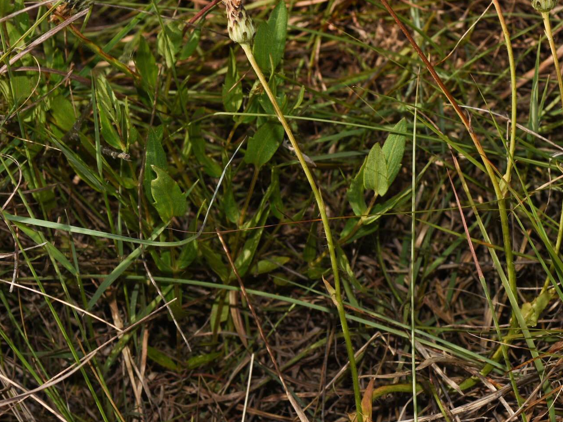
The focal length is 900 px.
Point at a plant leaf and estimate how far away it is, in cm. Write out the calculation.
Location: (395, 150)
Opposite edges: (388, 187), (400, 120)
Apparent size = √((400 - 388)² + (187 - 120)²) = 68 px
Real size ≈ 2.5 cm
Distance from the camera = focal length × real size / apparent size = 900 × 2.5 / 68 = 33.1 cm
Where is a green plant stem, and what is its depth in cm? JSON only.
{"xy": [326, 233], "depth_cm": 28.0}
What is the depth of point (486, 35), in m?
0.441
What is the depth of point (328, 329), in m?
0.369
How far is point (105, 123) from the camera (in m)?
0.325
